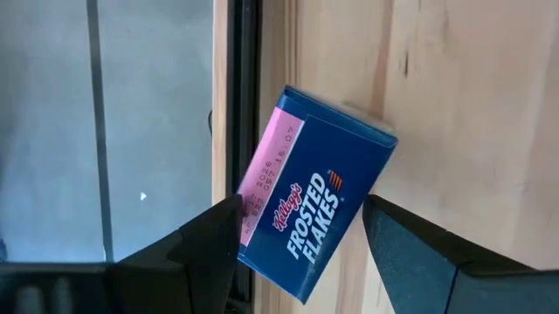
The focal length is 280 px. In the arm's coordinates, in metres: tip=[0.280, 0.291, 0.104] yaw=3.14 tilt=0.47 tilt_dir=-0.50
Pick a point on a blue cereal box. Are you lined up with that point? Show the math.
Blue cereal box: at (323, 153)
Spot straight below the gripper: (307, 208)
Error right in the image ≈ 0.007 m
Error up in the image ≈ 0.023 m
Image right, in the arm's axes = (cos(yaw), sin(yaw)) = (cos(3.14), sin(3.14)) = (-1.000, 0.002)
Image up, in the arm's axes = (-sin(yaw), cos(yaw)) = (-0.002, -1.000)
Move = error right × image right + error up × image up = 0.007 × (-1.000, 0.002) + 0.023 × (-0.002, -1.000) = (-0.007, -0.023) m
New position = tip + move = (0.280, 0.291) + (-0.007, -0.023) = (0.273, 0.268) m
Distance to move = √((-0.007)² + (-0.023)²) = 0.024 m
Lined up (within 0.02 m)? 0.024 ≥ 0.02, so no
